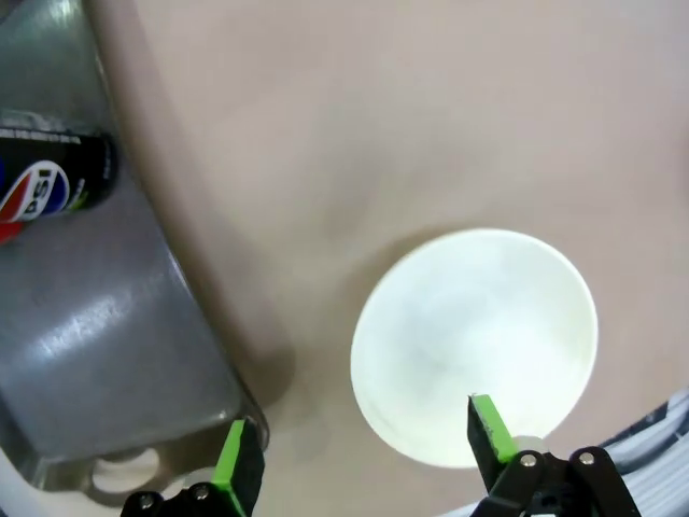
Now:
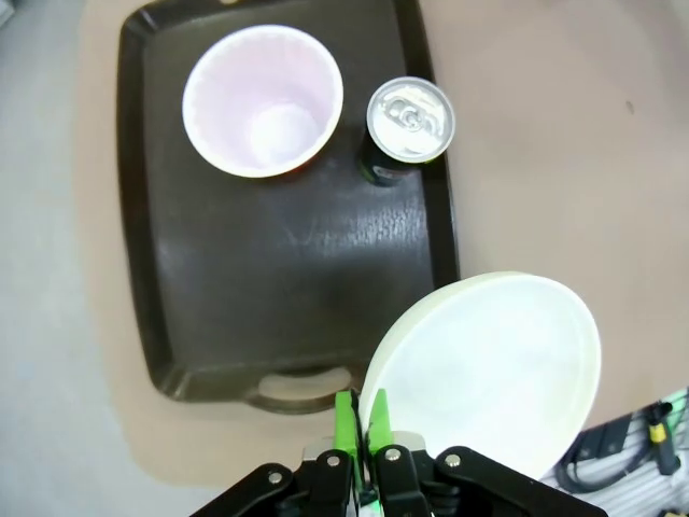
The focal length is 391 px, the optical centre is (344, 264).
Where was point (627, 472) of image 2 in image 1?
[678, 435]
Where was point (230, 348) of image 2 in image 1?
[60, 436]
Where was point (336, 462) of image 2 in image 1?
on the gripper
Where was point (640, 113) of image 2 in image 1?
out of view
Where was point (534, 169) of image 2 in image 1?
[317, 75]
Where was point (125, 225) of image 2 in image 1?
out of view
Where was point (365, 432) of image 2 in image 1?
on the gripper
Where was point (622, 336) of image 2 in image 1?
[607, 314]
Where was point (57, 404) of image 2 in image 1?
hidden
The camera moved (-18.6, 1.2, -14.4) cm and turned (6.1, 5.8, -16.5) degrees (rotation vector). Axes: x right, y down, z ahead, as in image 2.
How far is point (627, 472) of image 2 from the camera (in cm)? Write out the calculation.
Match in image 1: (678, 435)
Lens distortion: too large to triangulate
Depth by eye ≈ 51.2 cm
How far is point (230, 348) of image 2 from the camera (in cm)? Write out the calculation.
Match in image 1: (60, 436)
Lens distortion: too large to triangulate
Depth by eye ≈ 34.5 cm
